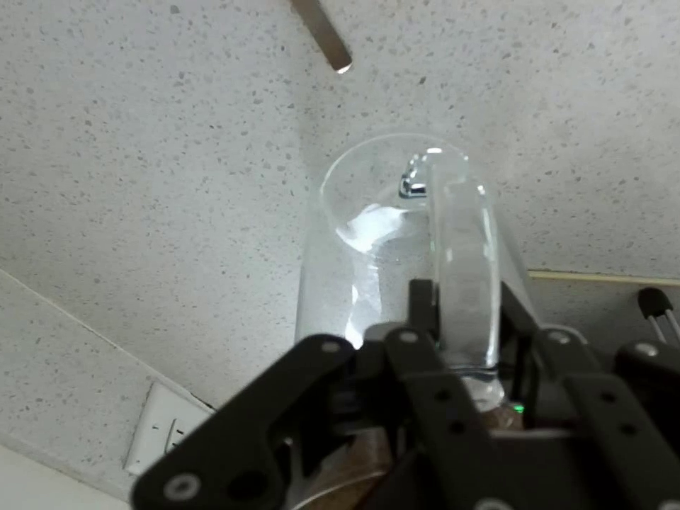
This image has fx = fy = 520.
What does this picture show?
A black gripper is at the handle of a clear container over a speckled pale counter.
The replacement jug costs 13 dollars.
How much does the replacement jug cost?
The replacement jug costs 13 dollars.
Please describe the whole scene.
A black robotic gripper reaches in from the bottom of the view toward the handle of a see-through container. Behind it is a pale surface covered in grey speckles, with a white outlet plate at the lower left. A flat metallic piece pokes in at the top.
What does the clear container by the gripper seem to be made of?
Glass or clear plastic
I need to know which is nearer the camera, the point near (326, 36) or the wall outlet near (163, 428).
Checking the point near (326, 36) against the wall outlet near (163, 428), the one with less depth is the point near (326, 36).
